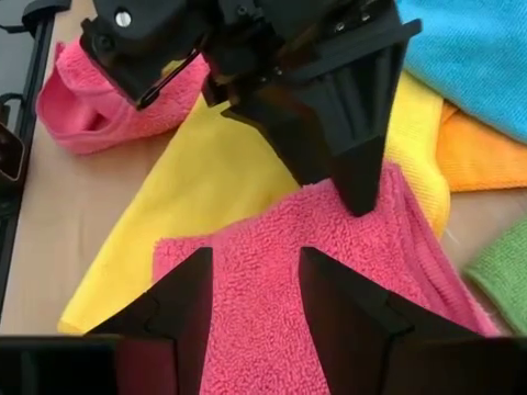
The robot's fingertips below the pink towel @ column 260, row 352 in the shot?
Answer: no
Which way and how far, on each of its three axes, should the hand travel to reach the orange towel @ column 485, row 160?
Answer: 15.0cm to the right, 0.2cm up, 11.9cm forward
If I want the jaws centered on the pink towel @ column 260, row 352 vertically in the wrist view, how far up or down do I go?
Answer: 7.0cm down
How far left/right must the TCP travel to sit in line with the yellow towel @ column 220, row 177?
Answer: 1.6cm to the left
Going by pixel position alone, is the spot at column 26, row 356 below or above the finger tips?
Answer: below
